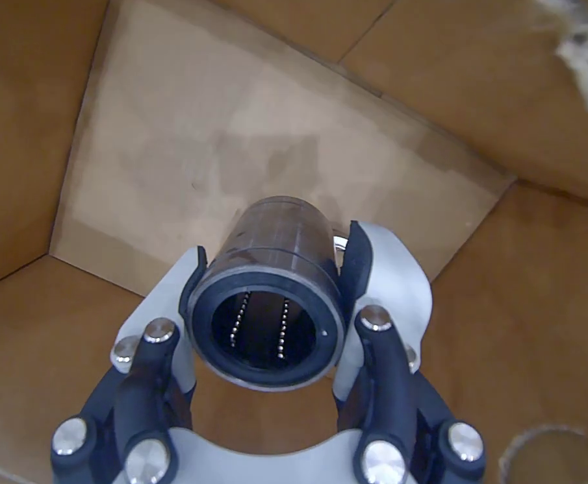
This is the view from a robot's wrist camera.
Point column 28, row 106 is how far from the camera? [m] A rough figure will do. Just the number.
0.16
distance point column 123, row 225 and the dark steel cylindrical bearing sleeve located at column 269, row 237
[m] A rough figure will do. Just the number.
0.17
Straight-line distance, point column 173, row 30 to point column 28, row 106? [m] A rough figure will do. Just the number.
0.09
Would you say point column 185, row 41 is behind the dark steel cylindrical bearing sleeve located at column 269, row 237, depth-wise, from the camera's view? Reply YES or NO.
YES.
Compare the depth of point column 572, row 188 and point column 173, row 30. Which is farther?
point column 173, row 30
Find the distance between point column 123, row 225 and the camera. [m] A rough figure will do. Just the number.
0.23
